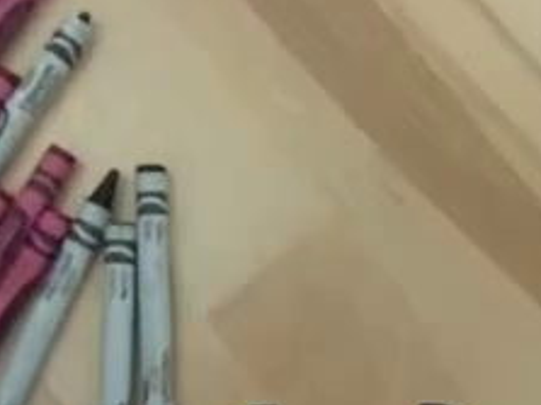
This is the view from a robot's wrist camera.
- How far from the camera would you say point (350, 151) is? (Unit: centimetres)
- 22.3 cm
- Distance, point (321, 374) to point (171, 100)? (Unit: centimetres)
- 8.7 cm
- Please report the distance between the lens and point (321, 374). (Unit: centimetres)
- 21.2 cm
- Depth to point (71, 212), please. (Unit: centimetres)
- 22.2 cm
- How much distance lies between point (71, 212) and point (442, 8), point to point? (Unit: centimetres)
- 11.9 cm
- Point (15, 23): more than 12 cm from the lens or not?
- yes
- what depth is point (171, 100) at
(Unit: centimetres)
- 22.7 cm
